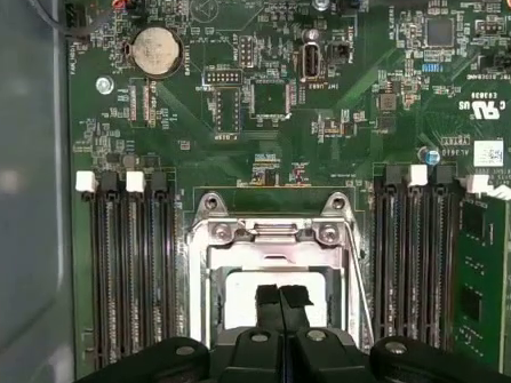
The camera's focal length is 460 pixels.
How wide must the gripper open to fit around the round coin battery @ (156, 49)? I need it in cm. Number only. 2.2
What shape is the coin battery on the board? Round
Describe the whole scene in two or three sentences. A robot's black gripper is positioned over a green computer motherboard. A metal processor socket frame sits in the middle, with banks of memory slots on both sides. Small electronic components, connectors and a coin battery fill the upper part of the board.
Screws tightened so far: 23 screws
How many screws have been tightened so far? 23 screws
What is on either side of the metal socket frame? Banks of long, narrow memory slots are on either side of it.
